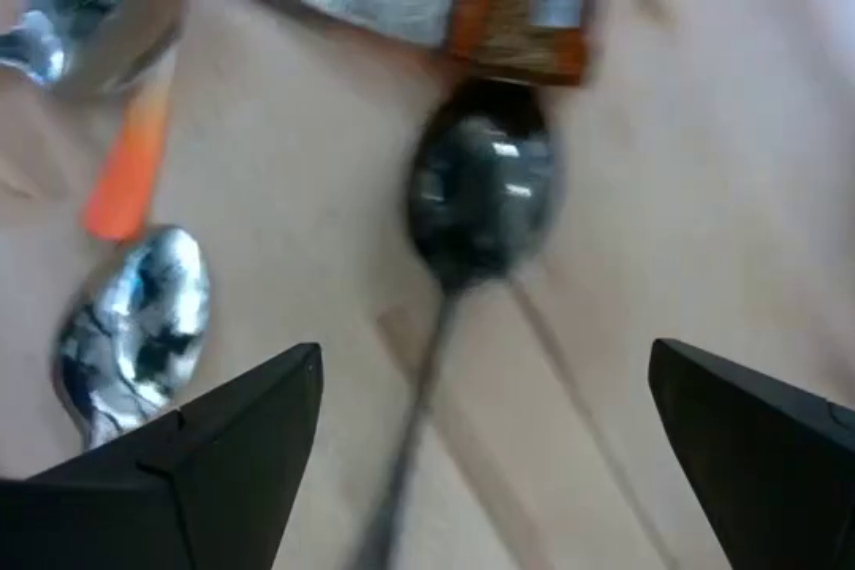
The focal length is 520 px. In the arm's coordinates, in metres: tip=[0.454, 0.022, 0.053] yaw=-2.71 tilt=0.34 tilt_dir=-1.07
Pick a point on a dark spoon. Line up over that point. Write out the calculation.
Dark spoon: pixel (477, 181)
Where the gripper would land: (487, 335)
Offset right in the picture ≈ -0.004 m
Offset up in the picture ≈ 0.047 m
Picture right, in the arm's axes = (cos(yaw), sin(yaw)) = (cos(-2.71), sin(-2.71)) = (-0.908, -0.418)
Picture up, in the arm's axes = (-sin(yaw), cos(yaw)) = (0.418, -0.908)
Move = offset right · picture right + offset up · picture up = -0.004 · (-0.908, -0.418) + 0.047 · (0.418, -0.908) = (0.023, -0.041) m
Goal = tip + move = (0.454, 0.022) + (0.023, -0.041) = (0.477, -0.019) m
Length of the move = √(0.023² + (-0.041)²) = 0.047 m
Lined up to begin with (within 0.02 m)? 0.047 ≥ 0.02, so no
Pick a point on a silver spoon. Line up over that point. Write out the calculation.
Silver spoon: pixel (133, 336)
Where the gripper would land: (487, 335)
Offset right in the picture ≈ -0.106 m
Offset up in the picture ≈ 0.000 m
Picture right, in the arm's axes = (cos(yaw), sin(yaw)) = (cos(-2.71), sin(-2.71)) = (-0.908, -0.418)
Picture up, in the arm's axes = (-sin(yaw), cos(yaw)) = (0.418, -0.908)
Move = offset right · picture right + offset up · picture up = -0.106 · (-0.908, -0.418) + 0.000 · (0.418, -0.908) = (0.096, 0.044) m
Goal = tip + move = (0.454, 0.022) + (0.096, 0.044) = (0.550, 0.066) m
Length of the move = √(0.096² + 0.044²) = 0.106 m
Lined up to begin with (within 0.02 m)? 0.106 ≥ 0.02, so no
